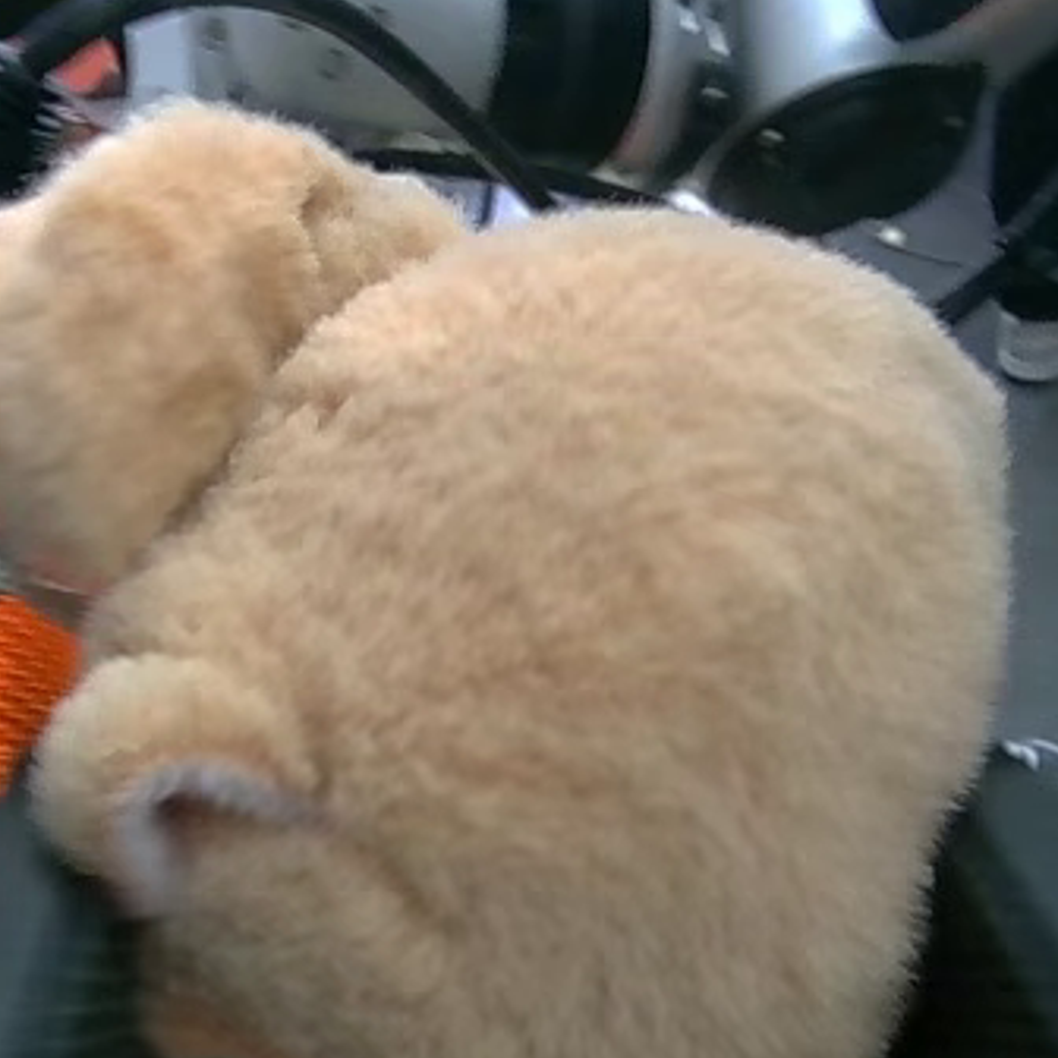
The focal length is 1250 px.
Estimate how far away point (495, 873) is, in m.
0.068
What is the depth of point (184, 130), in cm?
7.5
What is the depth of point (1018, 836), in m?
0.071
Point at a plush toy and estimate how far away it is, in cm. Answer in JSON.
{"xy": [562, 675], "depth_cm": 6.8}
